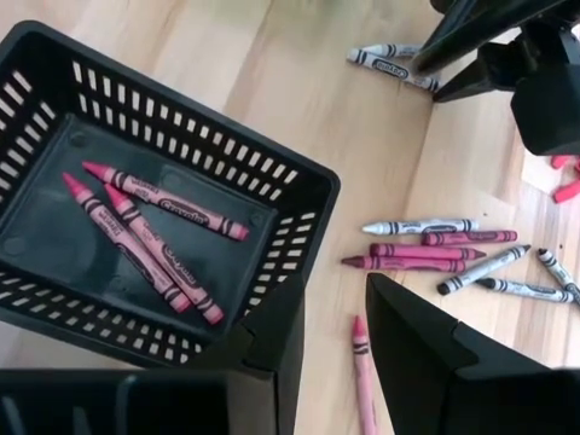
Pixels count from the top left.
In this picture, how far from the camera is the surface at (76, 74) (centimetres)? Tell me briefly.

The camera depth at the surface at (76, 74) is 18.2 centimeters.

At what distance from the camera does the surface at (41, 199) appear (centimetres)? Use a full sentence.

The camera's distance to the surface at (41, 199) comes out to 19.8 centimeters.

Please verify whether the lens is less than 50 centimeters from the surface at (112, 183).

Yep.

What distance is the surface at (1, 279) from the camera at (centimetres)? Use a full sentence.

Measured from the camera, the surface at (1, 279) is 17.3 centimeters away.

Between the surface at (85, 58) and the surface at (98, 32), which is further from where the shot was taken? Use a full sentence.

Comparing how far the surface at (98, 32) and the surface at (85, 58) are from the camera, the farther is the surface at (98, 32).

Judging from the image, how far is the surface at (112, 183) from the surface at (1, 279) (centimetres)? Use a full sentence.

The 3D distance between the surface at (112, 183) and the surface at (1, 279) comes to 6.6 centimeters.

